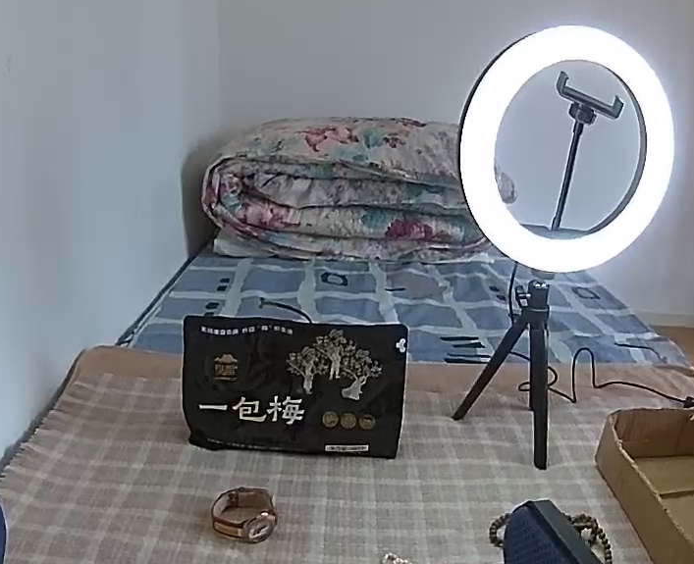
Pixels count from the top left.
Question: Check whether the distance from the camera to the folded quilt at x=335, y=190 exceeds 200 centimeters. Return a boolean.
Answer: False

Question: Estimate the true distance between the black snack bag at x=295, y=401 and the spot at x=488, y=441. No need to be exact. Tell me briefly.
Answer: Looks like 24 centimeters.

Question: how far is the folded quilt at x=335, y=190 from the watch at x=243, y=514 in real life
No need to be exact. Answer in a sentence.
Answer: They're about 99 centimeters apart.

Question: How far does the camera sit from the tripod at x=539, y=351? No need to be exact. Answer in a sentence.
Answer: It's about 66 centimeters away.

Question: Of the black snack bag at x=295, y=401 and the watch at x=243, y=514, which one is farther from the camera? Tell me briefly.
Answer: the black snack bag

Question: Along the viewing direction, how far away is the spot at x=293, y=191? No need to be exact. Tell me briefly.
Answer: 140 centimeters or so.

